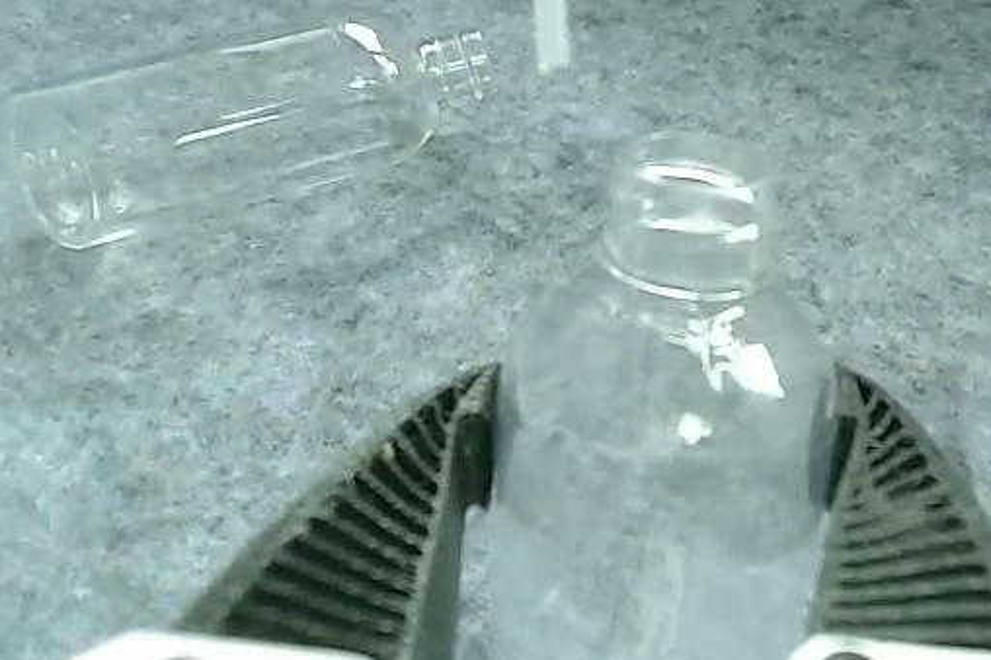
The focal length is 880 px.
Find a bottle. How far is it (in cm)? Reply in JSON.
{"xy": [272, 116], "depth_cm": 24.9}
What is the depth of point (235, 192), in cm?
23.2
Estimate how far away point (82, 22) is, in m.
0.279
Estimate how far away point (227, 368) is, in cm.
20.1
